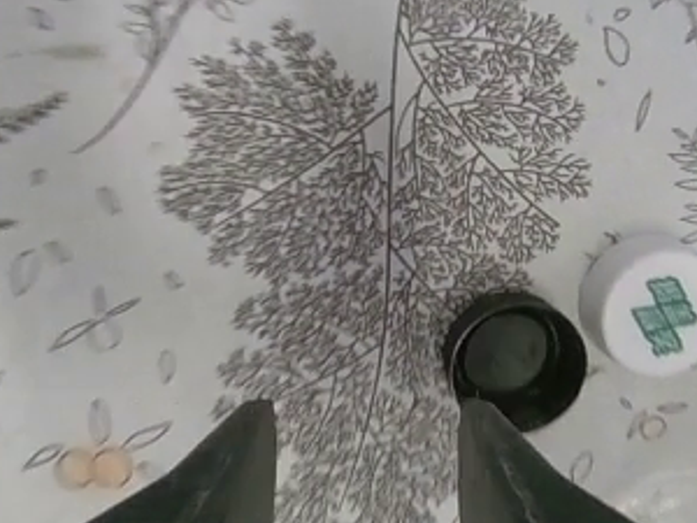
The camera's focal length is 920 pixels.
[INFO] nearest to cam (the point at <551, 498>|the point at <595, 10>): The point at <551, 498>
[INFO] the point at <595, 10> distance from the point at <691, 454>: 10.7 centimetres
[INFO] viewer distance to the point at <691, 454>: 21.7 centimetres
[INFO] 3D distance between the point at <551, 498> and the point at <547, 145>: 11.2 centimetres
[INFO] the point at <637, 36> z-depth: 19.2 centimetres
